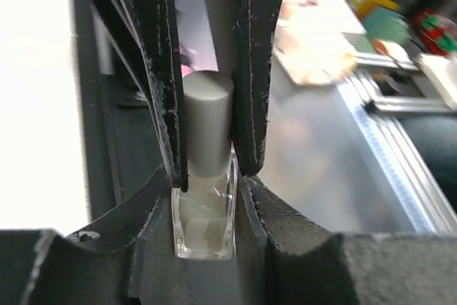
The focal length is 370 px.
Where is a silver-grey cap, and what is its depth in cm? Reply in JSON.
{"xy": [206, 88], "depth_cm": 9.8}
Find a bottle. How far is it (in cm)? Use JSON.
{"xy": [202, 211], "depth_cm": 11.6}
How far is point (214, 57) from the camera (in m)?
0.64
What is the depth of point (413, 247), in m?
0.03
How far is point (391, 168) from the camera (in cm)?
65.5
